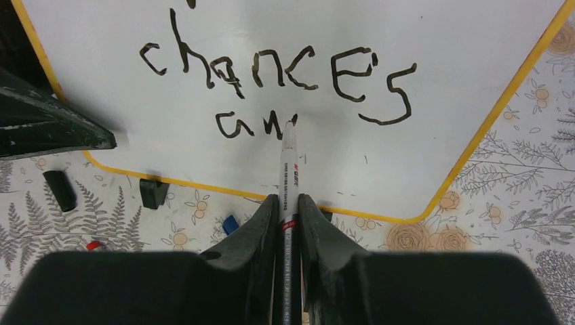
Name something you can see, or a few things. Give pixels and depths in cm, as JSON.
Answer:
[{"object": "board", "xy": [441, 40], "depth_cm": 15.5}, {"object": "pen", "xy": [289, 156], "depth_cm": 15.8}]

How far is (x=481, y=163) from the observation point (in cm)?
28.1

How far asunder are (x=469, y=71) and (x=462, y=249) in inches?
7.12

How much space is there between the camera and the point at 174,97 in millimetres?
201

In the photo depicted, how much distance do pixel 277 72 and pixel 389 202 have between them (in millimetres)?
140

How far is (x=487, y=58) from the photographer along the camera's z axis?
15.8cm

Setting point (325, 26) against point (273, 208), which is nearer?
point (273, 208)

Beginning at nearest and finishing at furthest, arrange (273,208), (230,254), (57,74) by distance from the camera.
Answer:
1. (230,254)
2. (273,208)
3. (57,74)

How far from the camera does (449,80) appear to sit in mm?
168

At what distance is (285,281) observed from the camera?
0.338 feet

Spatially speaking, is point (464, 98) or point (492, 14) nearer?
point (492, 14)

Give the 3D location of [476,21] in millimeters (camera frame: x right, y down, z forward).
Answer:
(94, -73, 147)

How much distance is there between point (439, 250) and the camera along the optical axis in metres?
0.27

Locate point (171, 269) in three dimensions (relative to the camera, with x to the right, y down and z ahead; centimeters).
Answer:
(-1.3, 1.2, 3.3)

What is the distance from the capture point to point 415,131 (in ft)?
0.63

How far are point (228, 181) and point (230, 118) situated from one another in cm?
6.6

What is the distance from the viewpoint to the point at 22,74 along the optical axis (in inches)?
8.79
